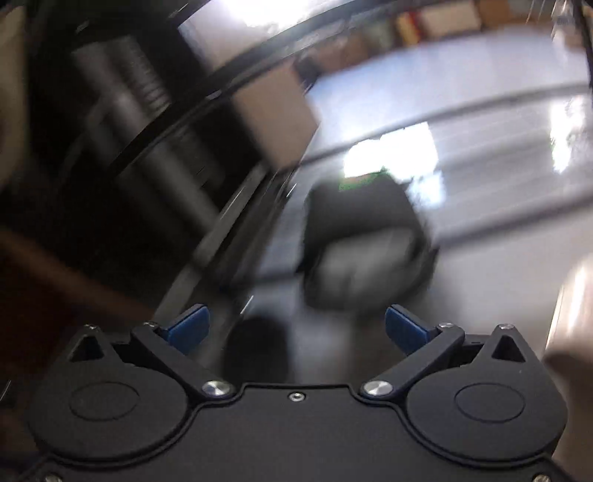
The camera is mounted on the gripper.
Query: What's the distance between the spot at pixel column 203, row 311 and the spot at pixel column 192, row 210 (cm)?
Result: About 32.5cm
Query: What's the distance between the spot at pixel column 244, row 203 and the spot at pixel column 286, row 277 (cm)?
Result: About 20.4cm
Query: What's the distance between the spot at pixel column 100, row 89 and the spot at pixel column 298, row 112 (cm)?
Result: About 61.7cm
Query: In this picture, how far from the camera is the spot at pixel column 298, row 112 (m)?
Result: About 0.788m
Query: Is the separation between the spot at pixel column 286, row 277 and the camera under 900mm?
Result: Yes
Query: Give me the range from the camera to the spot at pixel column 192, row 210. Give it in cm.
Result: About 41.2cm
